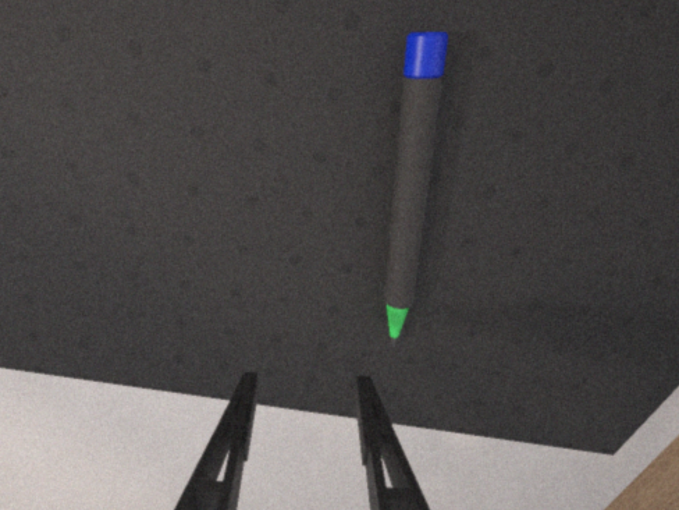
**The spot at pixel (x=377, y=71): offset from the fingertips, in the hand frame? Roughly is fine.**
Right: 1 inch, up: 4 inches, forward: 2 inches.

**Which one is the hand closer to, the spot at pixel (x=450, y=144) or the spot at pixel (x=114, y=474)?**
The spot at pixel (x=450, y=144).

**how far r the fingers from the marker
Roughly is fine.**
~3 inches.

